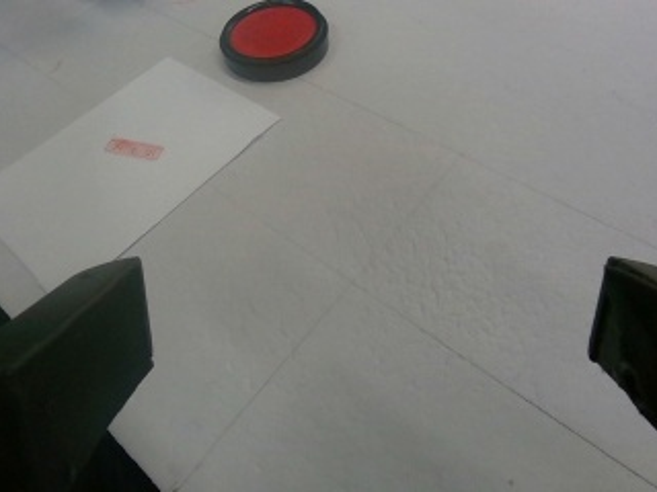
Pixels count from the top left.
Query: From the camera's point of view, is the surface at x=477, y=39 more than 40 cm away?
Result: No
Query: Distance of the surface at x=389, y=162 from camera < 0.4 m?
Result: Yes
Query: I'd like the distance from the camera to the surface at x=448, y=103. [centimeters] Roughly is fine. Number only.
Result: 25
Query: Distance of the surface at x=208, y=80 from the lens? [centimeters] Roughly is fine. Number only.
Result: 28
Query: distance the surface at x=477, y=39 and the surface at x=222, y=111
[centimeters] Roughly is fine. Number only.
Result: 16
